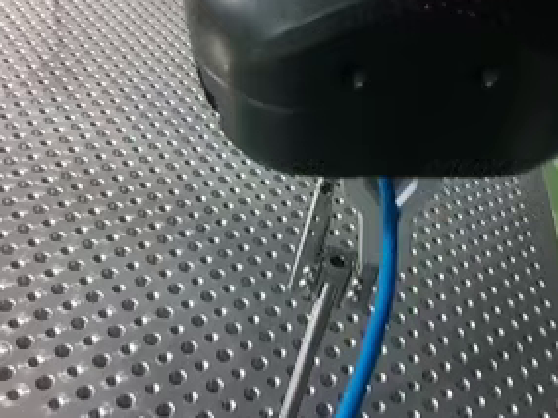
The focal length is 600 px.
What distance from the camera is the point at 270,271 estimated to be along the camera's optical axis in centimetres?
39.5

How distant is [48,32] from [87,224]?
0.284 m

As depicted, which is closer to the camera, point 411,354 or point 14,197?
point 411,354

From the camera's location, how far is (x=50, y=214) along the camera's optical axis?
1.320 ft

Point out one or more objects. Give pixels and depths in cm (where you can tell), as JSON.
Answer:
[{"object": "blue cable", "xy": [368, 344]}, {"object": "thin upright post", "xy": [303, 354], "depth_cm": 26.1}]

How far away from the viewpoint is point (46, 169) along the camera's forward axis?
43.8cm

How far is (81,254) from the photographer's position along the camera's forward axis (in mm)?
380

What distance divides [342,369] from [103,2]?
1.679 ft

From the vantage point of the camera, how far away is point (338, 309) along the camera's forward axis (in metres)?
0.378

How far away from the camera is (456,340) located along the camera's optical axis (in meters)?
0.373

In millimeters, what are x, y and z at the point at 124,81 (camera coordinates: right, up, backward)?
(-136, 114, -554)

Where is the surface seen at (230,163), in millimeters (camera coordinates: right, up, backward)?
(-38, 36, -485)

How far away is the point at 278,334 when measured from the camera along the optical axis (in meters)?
0.354

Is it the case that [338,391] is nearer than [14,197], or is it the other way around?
[338,391]

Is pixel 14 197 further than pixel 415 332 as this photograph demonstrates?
Yes

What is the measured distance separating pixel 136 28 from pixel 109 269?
0.353 metres

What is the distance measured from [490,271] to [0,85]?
16.39 inches

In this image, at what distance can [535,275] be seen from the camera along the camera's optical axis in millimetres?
440
